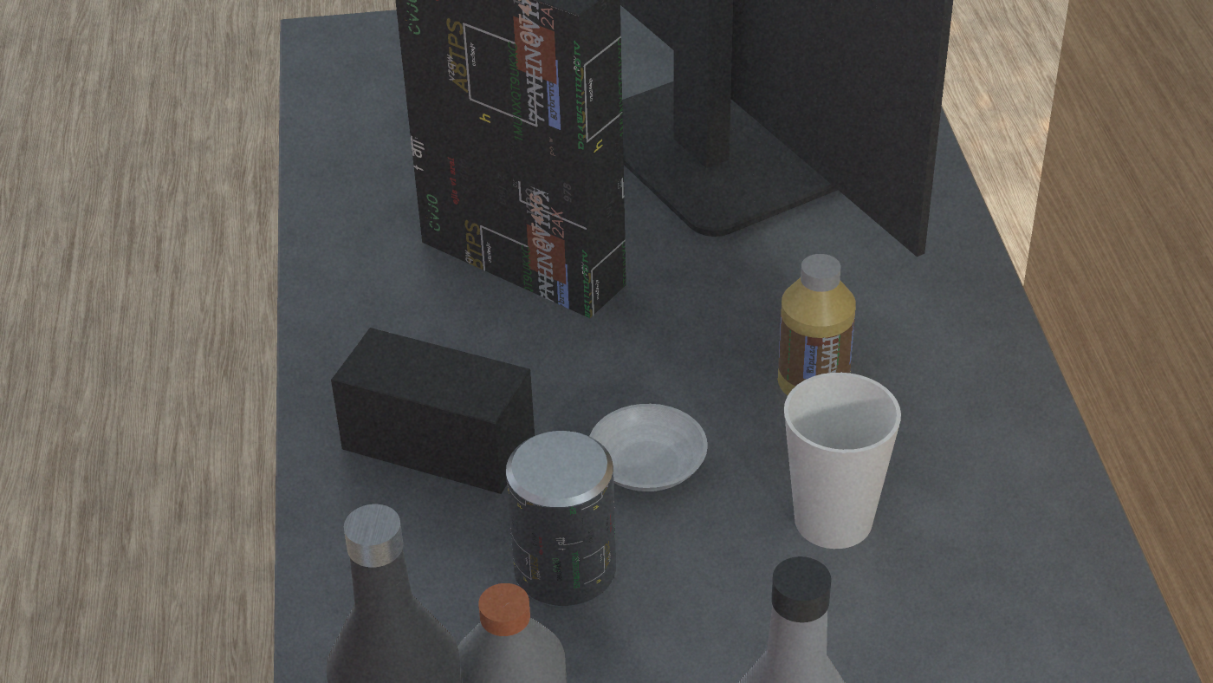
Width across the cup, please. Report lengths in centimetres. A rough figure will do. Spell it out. seven centimetres
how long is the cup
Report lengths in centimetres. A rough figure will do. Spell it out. thirteen centimetres
